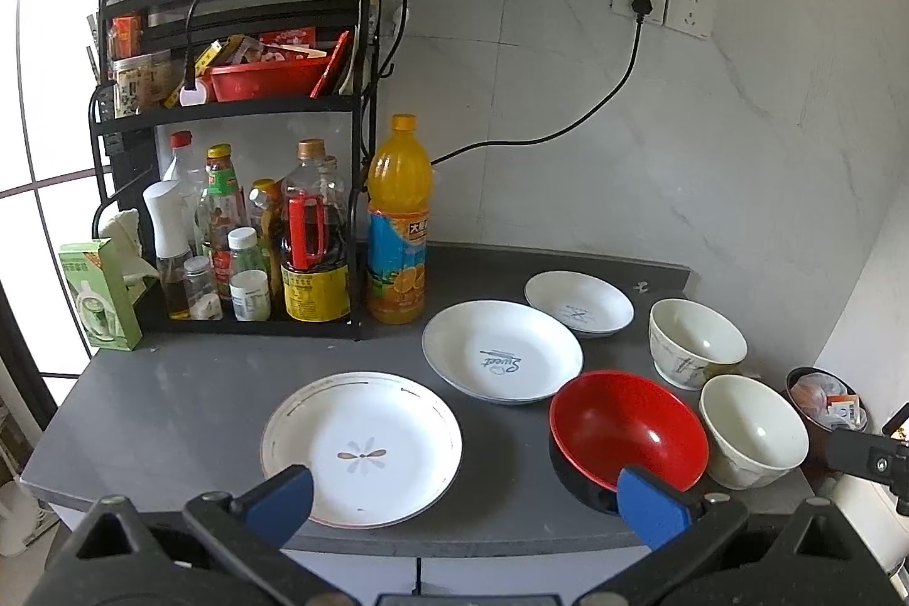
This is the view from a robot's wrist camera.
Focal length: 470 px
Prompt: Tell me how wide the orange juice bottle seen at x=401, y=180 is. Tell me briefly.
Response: Somewhere near 3.0 inches.

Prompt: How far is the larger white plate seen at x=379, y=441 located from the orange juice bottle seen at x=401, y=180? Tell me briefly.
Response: Roughly 12.3 inches in a straight line.

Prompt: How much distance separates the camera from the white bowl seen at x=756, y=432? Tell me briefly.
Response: Estimated at 20.5 inches.

